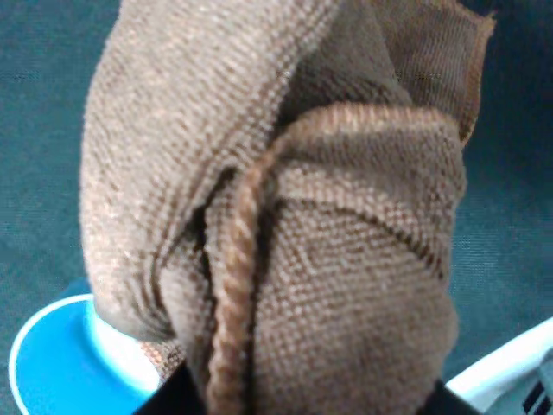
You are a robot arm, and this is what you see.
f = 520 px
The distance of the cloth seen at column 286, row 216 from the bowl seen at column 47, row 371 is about 28 centimetres.
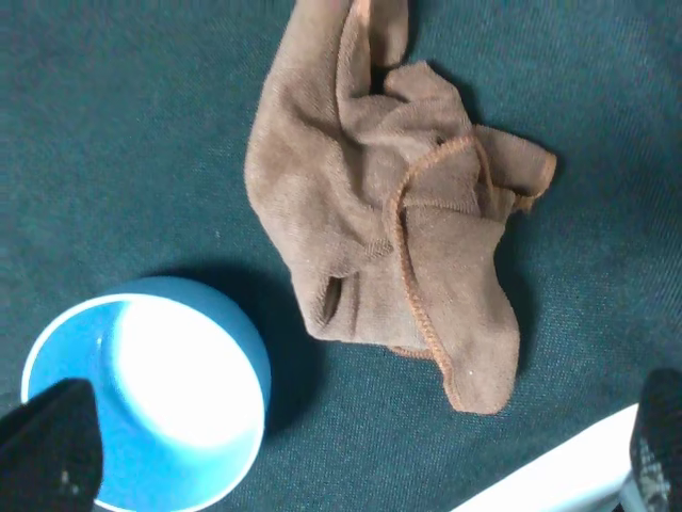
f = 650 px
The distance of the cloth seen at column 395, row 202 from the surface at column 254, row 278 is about 11 centimetres.
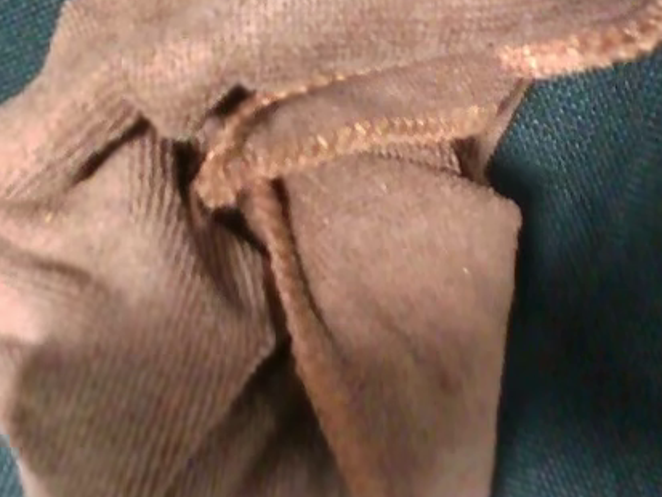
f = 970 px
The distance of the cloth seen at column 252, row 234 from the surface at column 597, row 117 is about 9 centimetres.
